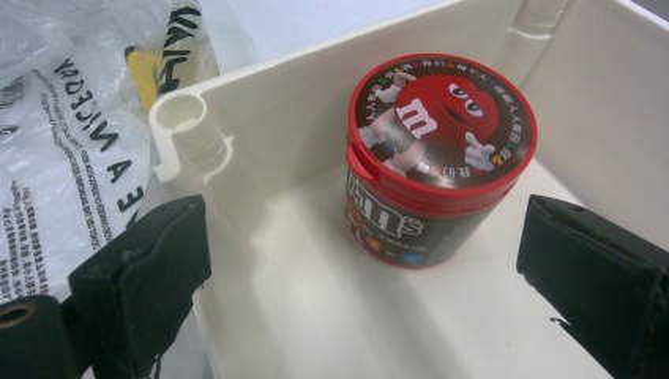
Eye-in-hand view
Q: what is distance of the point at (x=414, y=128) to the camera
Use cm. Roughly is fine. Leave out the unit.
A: 11
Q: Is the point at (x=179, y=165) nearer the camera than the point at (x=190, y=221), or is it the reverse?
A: point at (x=190, y=221)
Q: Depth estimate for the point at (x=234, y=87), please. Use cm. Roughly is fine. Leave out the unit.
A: 12
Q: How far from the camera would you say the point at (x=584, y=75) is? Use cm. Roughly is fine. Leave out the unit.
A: 16
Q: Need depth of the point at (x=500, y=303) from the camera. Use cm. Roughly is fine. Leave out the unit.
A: 16
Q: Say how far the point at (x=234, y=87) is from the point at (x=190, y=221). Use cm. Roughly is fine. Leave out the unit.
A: 6
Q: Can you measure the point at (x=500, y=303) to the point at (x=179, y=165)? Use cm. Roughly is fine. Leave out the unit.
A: 15
